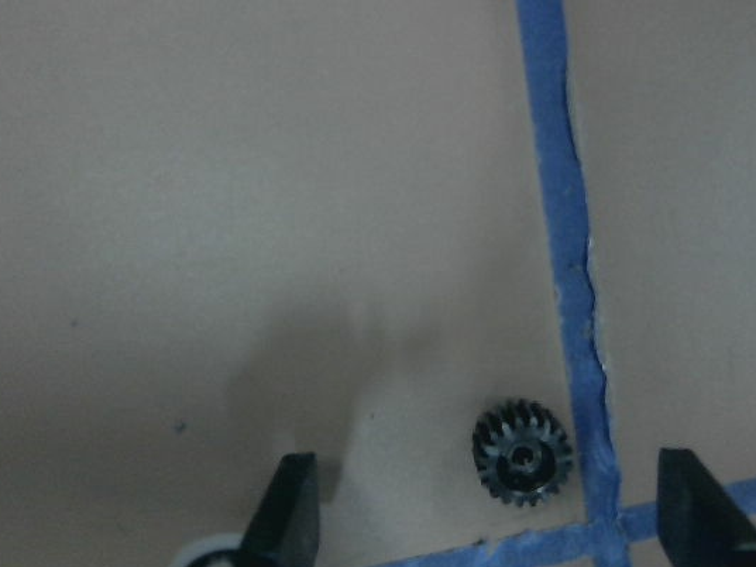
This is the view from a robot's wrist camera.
Input: For my lab report, what is the width of the small black bearing gear at (x=523, y=453)? Use a full sentence.
Output: The real-world width of the small black bearing gear at (x=523, y=453) is close to 2.2 centimetres.
Input: Estimate the camera's range to the small black bearing gear at (x=523, y=453). Use a full sentence.
Output: In this image, the depth of the small black bearing gear at (x=523, y=453) is roughly 15.1 centimetres.
